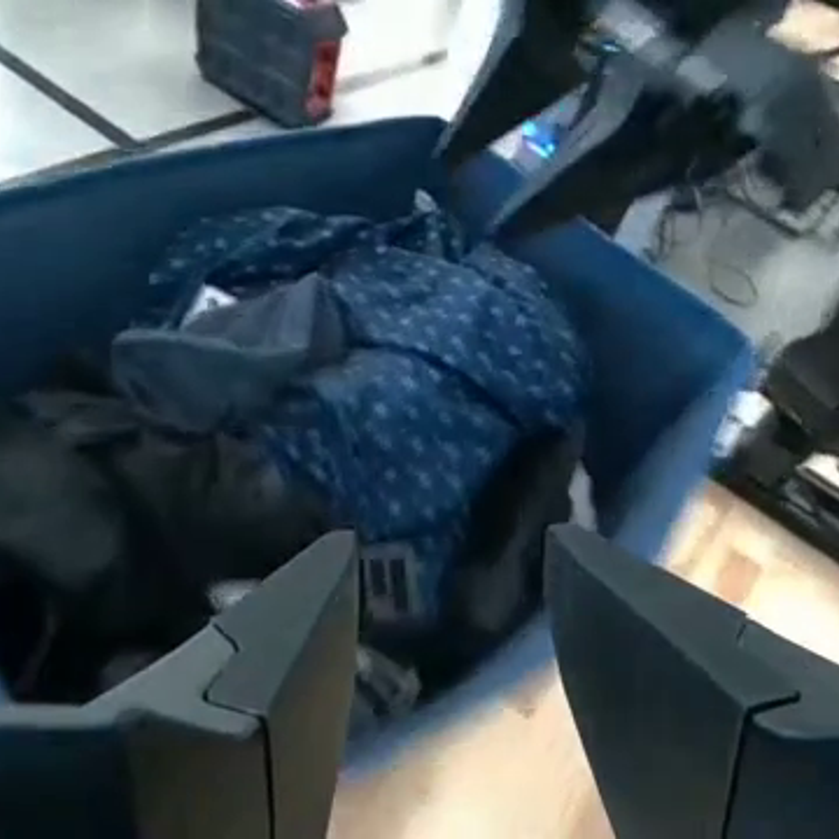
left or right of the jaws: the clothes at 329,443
Pretty sure it's left.

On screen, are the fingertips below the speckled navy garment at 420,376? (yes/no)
Yes.

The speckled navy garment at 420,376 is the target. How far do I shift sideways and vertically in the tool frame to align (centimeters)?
Move 0.9 cm to the right and 4.3 cm down.

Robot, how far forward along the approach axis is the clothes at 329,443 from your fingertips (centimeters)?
I'd say 21.1 cm.

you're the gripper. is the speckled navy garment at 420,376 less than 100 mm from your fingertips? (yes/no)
No

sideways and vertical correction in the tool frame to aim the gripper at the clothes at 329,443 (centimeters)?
In the gripper frame, pointing the fingers straight at the clothes at 329,443 calls for a shift of 3.2 cm to the left and 6.4 cm down.

